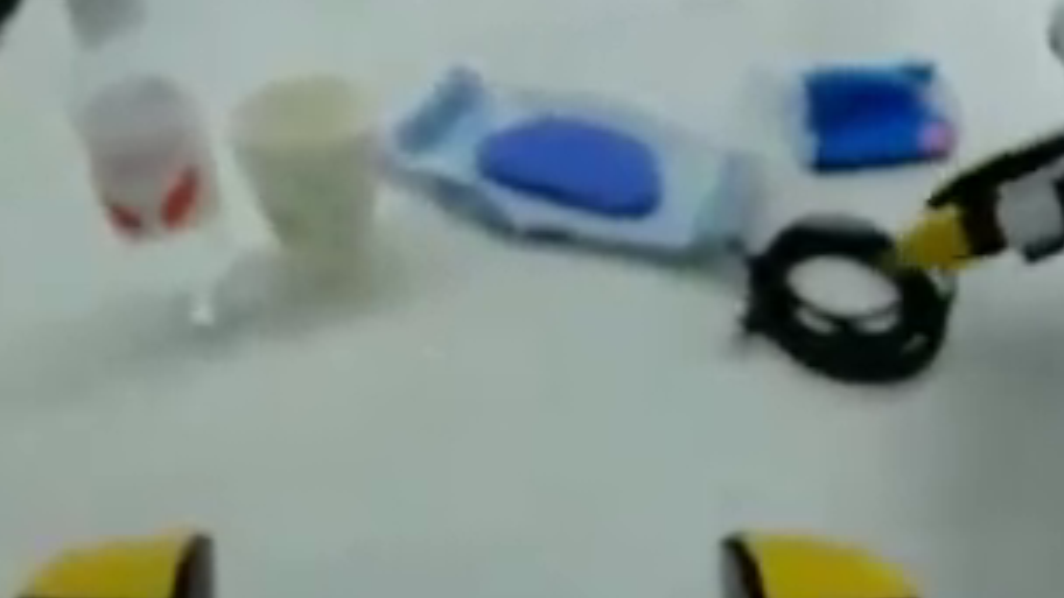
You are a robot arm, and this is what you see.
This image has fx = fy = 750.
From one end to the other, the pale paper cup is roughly 92 mm.
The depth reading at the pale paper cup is 324 mm.
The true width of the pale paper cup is 61 mm.
